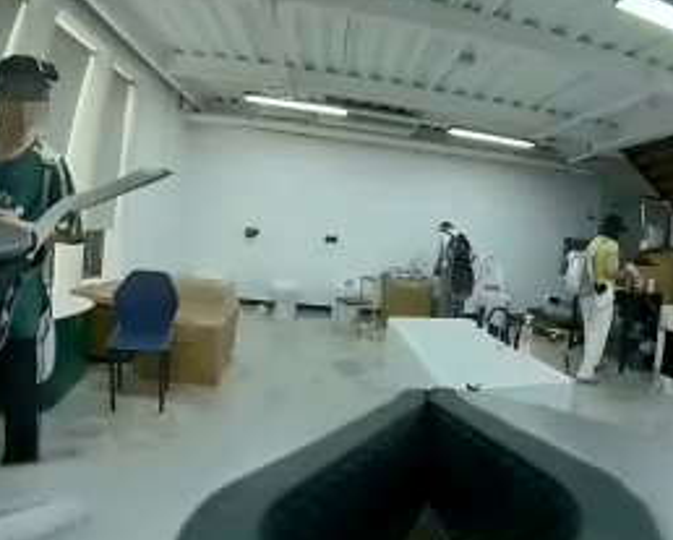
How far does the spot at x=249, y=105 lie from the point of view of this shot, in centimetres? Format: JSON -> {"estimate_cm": 494.1}
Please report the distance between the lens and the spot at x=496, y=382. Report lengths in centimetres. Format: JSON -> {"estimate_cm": 187.6}
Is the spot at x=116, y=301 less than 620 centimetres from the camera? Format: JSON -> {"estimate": true}
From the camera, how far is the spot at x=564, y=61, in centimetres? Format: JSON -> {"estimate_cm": 227.7}
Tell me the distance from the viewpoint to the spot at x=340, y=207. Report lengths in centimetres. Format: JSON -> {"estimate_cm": 512.8}
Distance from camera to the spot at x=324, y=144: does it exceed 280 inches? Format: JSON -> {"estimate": false}
